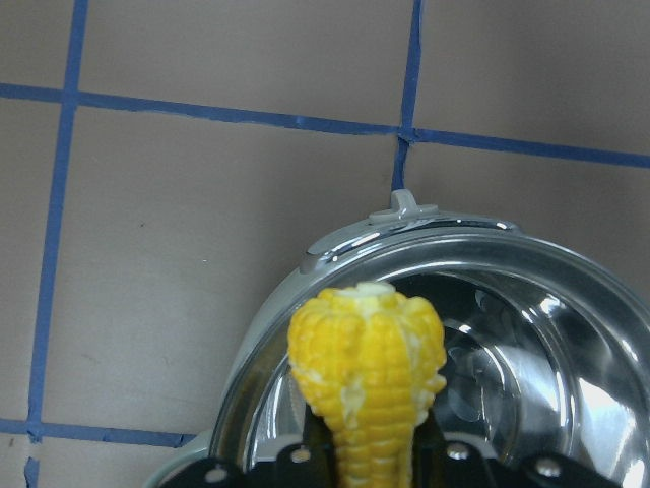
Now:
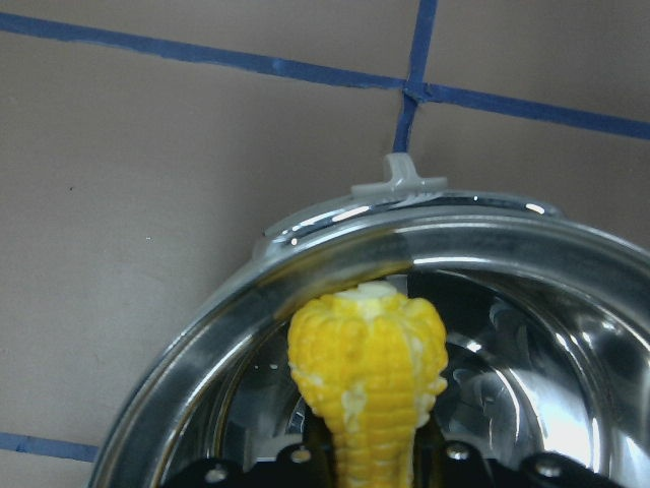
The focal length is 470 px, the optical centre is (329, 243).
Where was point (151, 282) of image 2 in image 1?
[208, 295]
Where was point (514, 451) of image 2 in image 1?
[503, 409]
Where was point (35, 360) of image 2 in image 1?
[115, 364]
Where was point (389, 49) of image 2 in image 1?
[384, 104]
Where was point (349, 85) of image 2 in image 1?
[356, 133]
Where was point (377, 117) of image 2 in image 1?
[378, 156]
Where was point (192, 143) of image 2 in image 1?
[236, 185]
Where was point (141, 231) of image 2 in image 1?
[198, 255]
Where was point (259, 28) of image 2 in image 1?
[284, 94]
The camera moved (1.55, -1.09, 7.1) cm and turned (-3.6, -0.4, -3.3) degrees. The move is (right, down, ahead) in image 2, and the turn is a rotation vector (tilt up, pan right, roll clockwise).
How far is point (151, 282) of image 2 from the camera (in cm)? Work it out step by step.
Match in image 1: (208, 295)
Lens distortion: small
With the camera's turn undone = (208, 295) rotated by (3.6, 0.4, 3.3) degrees = (210, 258)
Parallax in x = 210 - 151 = 59 px
Pixels from centre = 210 - 329 = -119 px
Depth = (focal length · move right - pixels from centre · move ahead) / parallax = (470 · 1.55 - (-119) · 7.1) / 59 = (728.5 - (-844.9)) / 59 = 1573.4 / 59 = 26.7 cm
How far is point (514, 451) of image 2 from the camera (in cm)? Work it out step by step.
Match in image 1: (503, 409)
Lens distortion: small
With the camera's turn undone = (503, 409) rotated by (3.6, 0.4, 3.3) degrees = (494, 386)
Parallax in y = 386 - 451 = -65 px
Pixels from centre = 386 - 243 = 143 px
Depth = (focal length · move down - pixels from centre · move ahead) / parallax = (470 · (-1.09) - 143 · 7.1) / (-65) = (-512.3 - 1015.3) / (-65) = -1527.6 / (-65) = 23.5 cm
